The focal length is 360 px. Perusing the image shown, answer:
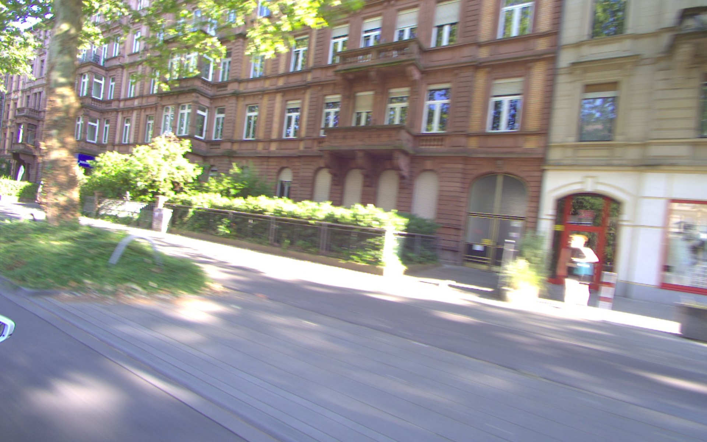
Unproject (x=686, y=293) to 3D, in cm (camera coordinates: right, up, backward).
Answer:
(1041, -190, -1143)

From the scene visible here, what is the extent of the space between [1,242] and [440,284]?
9.79 metres

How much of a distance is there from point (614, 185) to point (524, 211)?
3.04 m

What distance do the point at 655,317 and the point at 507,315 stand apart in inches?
191

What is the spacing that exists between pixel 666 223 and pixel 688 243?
0.92m

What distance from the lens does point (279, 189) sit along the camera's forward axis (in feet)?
70.4

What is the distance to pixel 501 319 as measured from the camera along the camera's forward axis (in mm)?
6870

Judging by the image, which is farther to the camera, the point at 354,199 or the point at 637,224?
the point at 354,199

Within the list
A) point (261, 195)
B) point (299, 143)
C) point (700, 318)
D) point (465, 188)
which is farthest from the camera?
point (299, 143)

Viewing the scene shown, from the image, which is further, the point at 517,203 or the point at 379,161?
the point at 379,161

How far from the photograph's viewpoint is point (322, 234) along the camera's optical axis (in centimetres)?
1225

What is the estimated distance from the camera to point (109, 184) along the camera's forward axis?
19919mm

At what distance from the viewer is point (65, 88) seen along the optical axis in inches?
301

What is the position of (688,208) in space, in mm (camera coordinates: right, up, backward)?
(11240, 721, -12258)

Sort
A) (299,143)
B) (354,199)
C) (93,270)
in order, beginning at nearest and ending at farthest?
1. (93,270)
2. (354,199)
3. (299,143)

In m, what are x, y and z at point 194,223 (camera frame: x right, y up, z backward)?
(-6.75, 0.29, -15.31)

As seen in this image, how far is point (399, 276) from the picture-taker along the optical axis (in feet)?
36.2

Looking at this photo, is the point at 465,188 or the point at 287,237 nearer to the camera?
the point at 287,237

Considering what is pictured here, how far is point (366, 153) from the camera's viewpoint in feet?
55.0

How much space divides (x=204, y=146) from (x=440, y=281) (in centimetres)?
1972

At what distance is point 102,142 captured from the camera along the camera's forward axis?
32.4 metres

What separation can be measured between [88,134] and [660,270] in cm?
4198

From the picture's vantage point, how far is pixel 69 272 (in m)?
5.50
